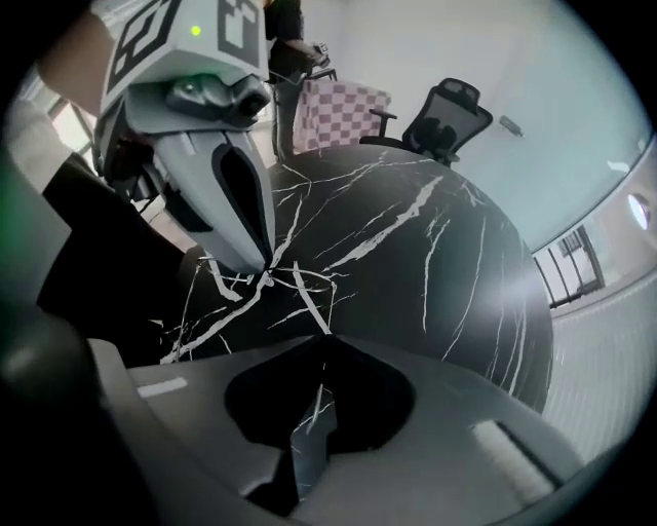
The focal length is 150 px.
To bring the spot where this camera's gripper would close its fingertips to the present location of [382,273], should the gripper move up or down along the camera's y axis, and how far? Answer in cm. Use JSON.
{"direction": "up", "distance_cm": 3.5}

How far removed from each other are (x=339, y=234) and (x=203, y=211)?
146 mm

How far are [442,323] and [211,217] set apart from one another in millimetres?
233

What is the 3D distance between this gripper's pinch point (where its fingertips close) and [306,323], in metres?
0.036

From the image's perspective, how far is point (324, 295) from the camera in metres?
0.153

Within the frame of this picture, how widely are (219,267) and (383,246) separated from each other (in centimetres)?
19.8

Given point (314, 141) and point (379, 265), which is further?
point (314, 141)

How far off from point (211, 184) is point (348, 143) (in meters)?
1.337

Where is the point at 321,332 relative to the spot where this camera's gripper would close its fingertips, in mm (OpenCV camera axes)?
(2, 17, 30)

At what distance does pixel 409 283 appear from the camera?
0.167m

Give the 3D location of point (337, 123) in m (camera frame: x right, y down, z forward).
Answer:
(0.069, -0.950, 0.885)

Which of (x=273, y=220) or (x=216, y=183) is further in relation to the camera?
(x=273, y=220)

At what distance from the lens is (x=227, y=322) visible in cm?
13.0

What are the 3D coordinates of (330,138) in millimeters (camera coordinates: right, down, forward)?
(19, -883, 967)

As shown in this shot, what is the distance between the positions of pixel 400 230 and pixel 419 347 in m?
0.149

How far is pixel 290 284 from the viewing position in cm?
15.4

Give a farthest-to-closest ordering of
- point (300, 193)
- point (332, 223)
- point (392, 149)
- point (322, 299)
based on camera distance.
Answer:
point (392, 149)
point (300, 193)
point (332, 223)
point (322, 299)

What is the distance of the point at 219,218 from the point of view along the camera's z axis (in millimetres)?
72

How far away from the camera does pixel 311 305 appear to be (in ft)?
0.481

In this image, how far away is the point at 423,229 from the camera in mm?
209

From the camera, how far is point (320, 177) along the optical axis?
0.238 metres

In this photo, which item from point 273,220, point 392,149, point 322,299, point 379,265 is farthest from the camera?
point 392,149

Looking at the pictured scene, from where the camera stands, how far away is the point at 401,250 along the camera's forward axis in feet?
0.613

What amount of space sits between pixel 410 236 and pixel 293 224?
0.159 metres

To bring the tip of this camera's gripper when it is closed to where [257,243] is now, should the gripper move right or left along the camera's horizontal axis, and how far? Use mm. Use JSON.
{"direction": "left", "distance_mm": 41}

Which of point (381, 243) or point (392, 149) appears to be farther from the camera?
point (392, 149)

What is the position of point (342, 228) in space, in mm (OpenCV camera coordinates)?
(19, -38, 192)
